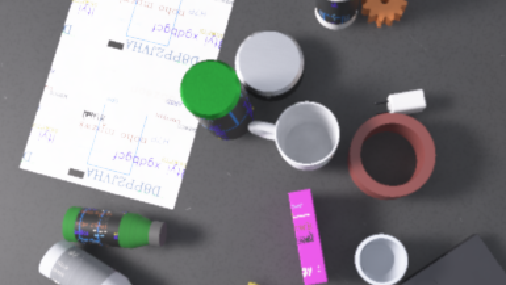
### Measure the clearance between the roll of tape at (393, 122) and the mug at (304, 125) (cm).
1.6

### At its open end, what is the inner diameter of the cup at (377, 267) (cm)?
5.2

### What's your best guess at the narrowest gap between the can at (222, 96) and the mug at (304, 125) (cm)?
0.7

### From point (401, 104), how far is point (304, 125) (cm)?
12.4

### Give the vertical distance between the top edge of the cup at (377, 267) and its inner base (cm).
4.2

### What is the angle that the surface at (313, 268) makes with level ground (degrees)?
0

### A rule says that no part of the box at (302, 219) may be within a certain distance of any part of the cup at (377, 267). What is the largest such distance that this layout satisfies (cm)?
3.6

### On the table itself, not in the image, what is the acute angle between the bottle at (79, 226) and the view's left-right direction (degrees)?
7

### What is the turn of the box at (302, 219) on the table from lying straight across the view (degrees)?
81

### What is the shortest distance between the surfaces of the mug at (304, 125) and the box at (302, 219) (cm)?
2.5

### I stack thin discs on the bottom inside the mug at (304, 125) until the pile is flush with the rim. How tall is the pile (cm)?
7.5

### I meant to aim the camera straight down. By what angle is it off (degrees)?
13

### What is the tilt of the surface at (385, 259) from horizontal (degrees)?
1

